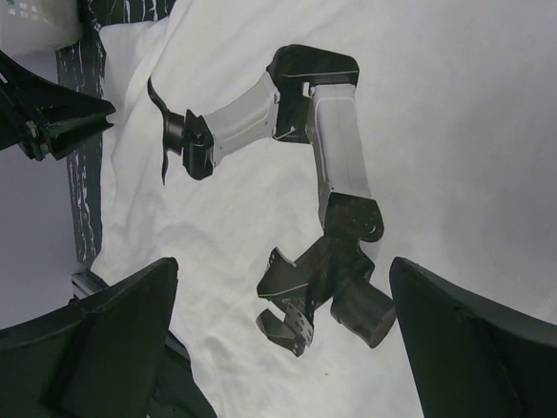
From the lens, the point at (328, 314) is about 24.3 cm away.
The distance of the point at (82, 46) from the point at (419, 126) is about 56.6 cm.
In the real scene, the point at (528, 21) and the point at (328, 314) are separated by 18.5 cm, point to point.
In this image, the depth of the point at (344, 168) is roughly 22.2 cm.
